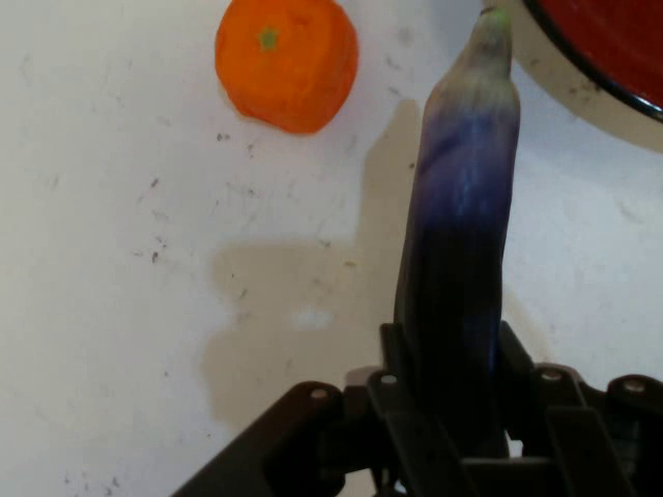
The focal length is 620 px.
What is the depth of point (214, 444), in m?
0.316
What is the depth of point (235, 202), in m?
0.315
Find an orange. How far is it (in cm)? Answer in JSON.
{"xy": [287, 62], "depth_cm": 26.3}
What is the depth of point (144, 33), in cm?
32.2
